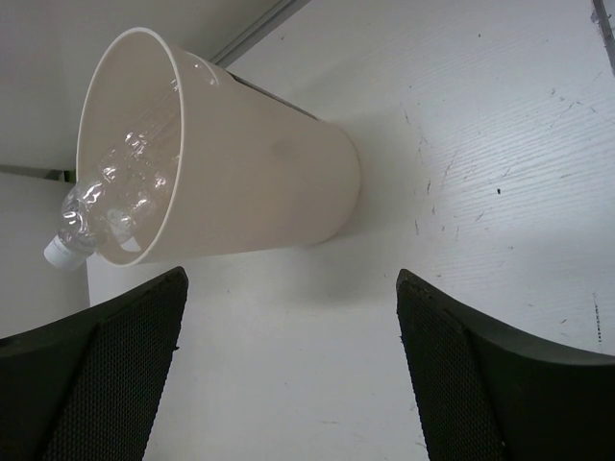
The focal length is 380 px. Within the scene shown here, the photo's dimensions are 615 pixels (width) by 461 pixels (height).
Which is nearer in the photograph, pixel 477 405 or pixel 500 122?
pixel 477 405

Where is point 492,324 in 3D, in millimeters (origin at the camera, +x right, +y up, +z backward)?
(46, -22, -93)

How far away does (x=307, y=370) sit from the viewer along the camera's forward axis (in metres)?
0.49

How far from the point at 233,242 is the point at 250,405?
0.34 meters

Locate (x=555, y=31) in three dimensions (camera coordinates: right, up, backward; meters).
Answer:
(0.214, 0.176, -0.320)

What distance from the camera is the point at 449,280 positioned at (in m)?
0.38

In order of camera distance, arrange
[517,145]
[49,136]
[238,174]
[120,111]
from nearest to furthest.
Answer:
[238,174]
[517,145]
[120,111]
[49,136]

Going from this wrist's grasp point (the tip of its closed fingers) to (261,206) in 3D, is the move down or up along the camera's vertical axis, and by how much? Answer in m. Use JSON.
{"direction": "up", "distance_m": 0.042}

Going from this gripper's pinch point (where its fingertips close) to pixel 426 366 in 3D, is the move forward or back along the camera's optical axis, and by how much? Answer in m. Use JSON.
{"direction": "back", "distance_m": 0.036}

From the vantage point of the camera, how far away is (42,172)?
3.323ft

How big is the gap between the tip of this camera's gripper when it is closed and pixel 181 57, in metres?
0.20

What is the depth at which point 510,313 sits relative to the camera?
340 millimetres

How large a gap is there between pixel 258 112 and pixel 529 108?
0.24 m

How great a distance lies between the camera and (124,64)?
336 mm

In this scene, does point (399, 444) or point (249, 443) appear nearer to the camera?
point (399, 444)

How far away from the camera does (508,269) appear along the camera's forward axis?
341 mm

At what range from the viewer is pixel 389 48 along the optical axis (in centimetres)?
42.2

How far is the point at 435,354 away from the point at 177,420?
722 millimetres

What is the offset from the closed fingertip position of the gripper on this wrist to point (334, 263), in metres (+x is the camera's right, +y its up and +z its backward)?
(0.040, -0.017, -0.318)

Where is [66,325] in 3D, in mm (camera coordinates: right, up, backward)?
(-59, -22, -90)

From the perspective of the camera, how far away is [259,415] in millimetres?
552

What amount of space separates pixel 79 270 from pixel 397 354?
96.5cm

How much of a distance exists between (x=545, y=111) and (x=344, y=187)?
0.20 metres

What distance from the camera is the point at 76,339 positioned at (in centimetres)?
7.9

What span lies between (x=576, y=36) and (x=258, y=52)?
1.328 feet

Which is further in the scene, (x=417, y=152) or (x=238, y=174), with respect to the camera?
(x=417, y=152)

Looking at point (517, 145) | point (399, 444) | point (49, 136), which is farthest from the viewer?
point (49, 136)
